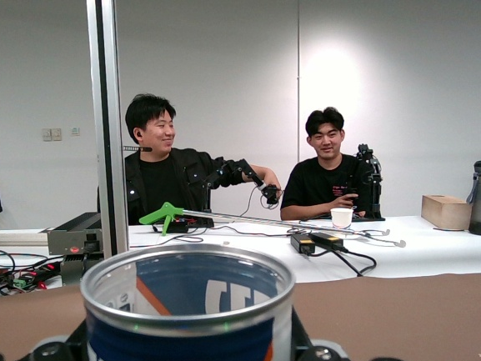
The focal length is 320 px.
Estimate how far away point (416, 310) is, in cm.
52.9
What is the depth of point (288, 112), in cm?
349.1
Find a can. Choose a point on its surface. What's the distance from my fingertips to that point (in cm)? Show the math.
Where the fingertips would meet: at (196, 325), depth ~ 16.4 cm
Can: at (189, 321), depth ~ 9.6 cm
Forward = object depth - fingertip depth = 9.6 - 16.4 = -6.8 cm
Right of the fingertips ~ 0.2 cm
Down from the fingertips ~ -2.7 cm
Straight-line distance = sqrt(forward**2 + right**2 + down**2) = sqrt((-6.8)**2 + 0.2**2 + (-2.7)**2) = 7.3 cm
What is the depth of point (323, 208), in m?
1.456
